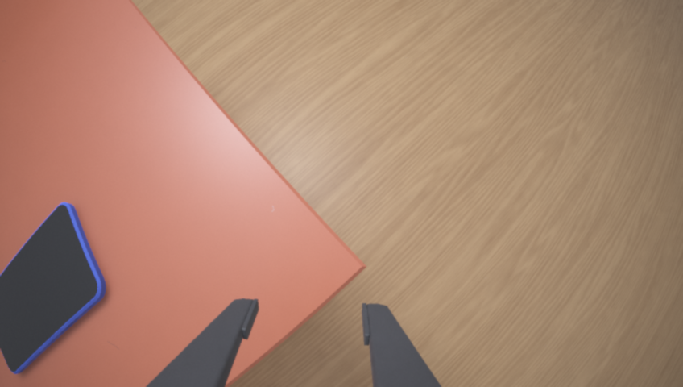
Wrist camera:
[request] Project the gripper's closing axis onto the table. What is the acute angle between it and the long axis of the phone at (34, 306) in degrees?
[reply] 38
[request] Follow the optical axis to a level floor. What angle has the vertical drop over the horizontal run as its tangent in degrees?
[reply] 79
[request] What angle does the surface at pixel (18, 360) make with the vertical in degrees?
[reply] 89
